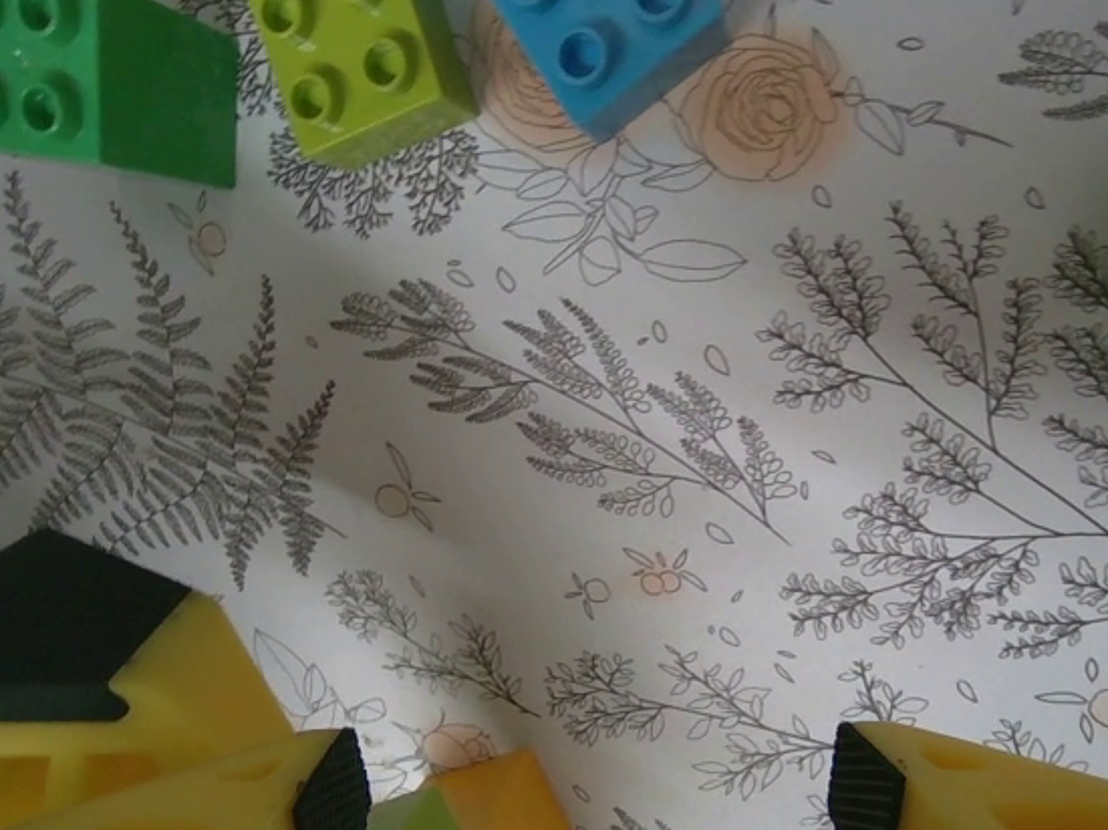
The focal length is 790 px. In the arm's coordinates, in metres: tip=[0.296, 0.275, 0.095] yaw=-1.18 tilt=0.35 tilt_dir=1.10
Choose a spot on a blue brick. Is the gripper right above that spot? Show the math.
Blue brick: pixel (605, 41)
Where the gripper would land: (681, 560)
Offset right in the image ~ -0.009 m
Offset up in the image ~ 0.098 m
Image right, in the arm's axes = (cos(yaw), sin(yaw)) = (cos(-1.18), sin(-1.18)) = (0.381, -0.925)
Image up, in the arm's axes = (-sin(yaw), cos(yaw)) = (0.925, 0.381)
Move = offset right * image right + offset up * image up = -0.009 * (0.381, -0.925) + 0.098 * (0.925, 0.381) = (0.087, 0.046) m
Goal = tip + move = (0.296, 0.275) + (0.087, 0.046) = (0.383, 0.321) m
Distance to move = sqrt(0.087**2 + 0.046**2) = 0.098 m
Lined up (within 0.02 m)? 0.098 >= 0.02, so no
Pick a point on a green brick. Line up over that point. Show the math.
Green brick: pixel (81, 71)
Where the gripper would land: (681, 560)
Offset right in the image ~ -0.100 m
Offset up in the image ~ 0.098 m
Image right, in the arm's axes = (cos(yaw), sin(yaw)) = (cos(-1.18), sin(-1.18)) = (0.381, -0.925)
Image up, in the arm's axes = (-sin(yaw), cos(yaw)) = (0.925, 0.381)
Move = offset right * image right + offset up * image up = -0.100 * (0.381, -0.925) + 0.098 * (0.925, 0.381) = (0.053, 0.130) m
Goal = tip + move = (0.296, 0.275) + (0.053, 0.130) = (0.349, 0.405) m
Distance to move = sqrt(0.053**2 + 0.130**2) = 0.140 m
Lined up already (within 0.02 m)? 0.140 >= 0.02, so no
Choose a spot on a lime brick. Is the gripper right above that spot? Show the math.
Lime brick: pixel (353, 61)
Where the gripper would land: (681, 560)
Offset right in the image ~ -0.058 m
Offset up in the image ~ 0.101 m
Image right, in the arm's axes = (cos(yaw), sin(yaw)) = (cos(-1.18), sin(-1.18)) = (0.381, -0.925)
Image up, in the arm's axes = (-sin(yaw), cos(yaw)) = (0.925, 0.381)
Move = offset right * image right + offset up * image up = -0.058 * (0.381, -0.925) + 0.101 * (0.925, 0.381) = (0.071, 0.092) m
Goal = tip + move = (0.296, 0.275) + (0.071, 0.092) = (0.367, 0.367) m
Distance to move = sqrt(0.071**2 + 0.092**2) = 0.116 m
Lined up (within 0.02 m)? 0.116 >= 0.02, so no
